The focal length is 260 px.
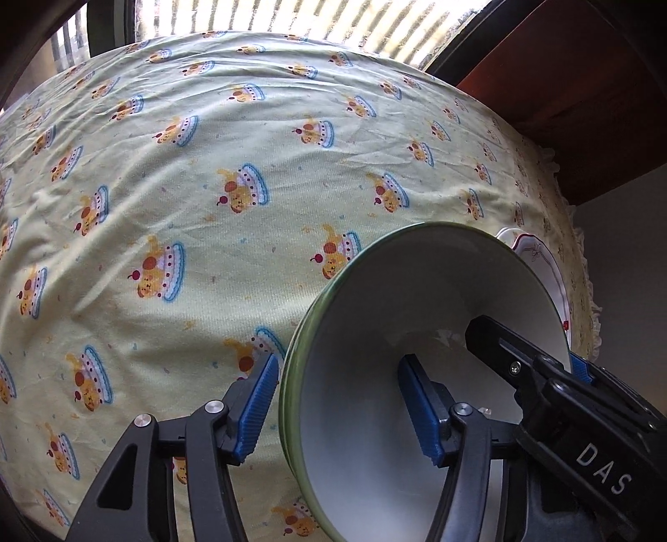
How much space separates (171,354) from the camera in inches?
4.70

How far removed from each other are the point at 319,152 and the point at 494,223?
0.218 m

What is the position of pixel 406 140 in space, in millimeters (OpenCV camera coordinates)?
(74, -158, 229)

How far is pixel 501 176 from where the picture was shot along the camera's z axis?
30.2 centimetres

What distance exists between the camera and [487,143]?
31.9 centimetres

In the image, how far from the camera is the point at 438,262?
10.2 cm

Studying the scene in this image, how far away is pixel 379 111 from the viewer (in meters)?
0.229

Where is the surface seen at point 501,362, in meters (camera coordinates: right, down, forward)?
(0.070, 0.030, 0.089)

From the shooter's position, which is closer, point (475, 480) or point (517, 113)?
point (475, 480)

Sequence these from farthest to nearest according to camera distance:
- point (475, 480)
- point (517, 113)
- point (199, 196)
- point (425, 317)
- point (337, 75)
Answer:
point (517, 113), point (337, 75), point (199, 196), point (425, 317), point (475, 480)

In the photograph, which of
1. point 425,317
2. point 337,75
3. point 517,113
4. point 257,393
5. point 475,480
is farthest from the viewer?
point 517,113

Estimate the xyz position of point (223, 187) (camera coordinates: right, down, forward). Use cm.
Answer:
(-7.6, -7.0, 15.0)

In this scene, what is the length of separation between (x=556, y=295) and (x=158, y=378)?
373 mm

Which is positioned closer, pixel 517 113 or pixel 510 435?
pixel 510 435

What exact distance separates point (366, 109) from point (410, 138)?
5.6 cm

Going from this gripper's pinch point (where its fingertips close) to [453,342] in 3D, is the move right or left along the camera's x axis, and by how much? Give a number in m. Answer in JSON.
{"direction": "right", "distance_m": 0.062}

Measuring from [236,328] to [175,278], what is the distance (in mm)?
48

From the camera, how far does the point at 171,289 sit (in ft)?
0.415

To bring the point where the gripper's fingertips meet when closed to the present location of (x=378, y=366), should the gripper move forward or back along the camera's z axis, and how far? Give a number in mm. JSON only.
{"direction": "back", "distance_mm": 19}

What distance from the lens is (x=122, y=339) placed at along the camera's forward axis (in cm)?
10.9

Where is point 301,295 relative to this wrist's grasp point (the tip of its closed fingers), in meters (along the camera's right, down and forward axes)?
(-0.021, -0.032, 0.025)

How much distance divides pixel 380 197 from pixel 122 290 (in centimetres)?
19.8

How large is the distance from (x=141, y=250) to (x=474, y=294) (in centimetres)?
18.8

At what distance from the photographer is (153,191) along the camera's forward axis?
0.426 feet

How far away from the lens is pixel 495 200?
0.270 metres

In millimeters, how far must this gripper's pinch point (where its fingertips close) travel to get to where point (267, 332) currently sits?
42
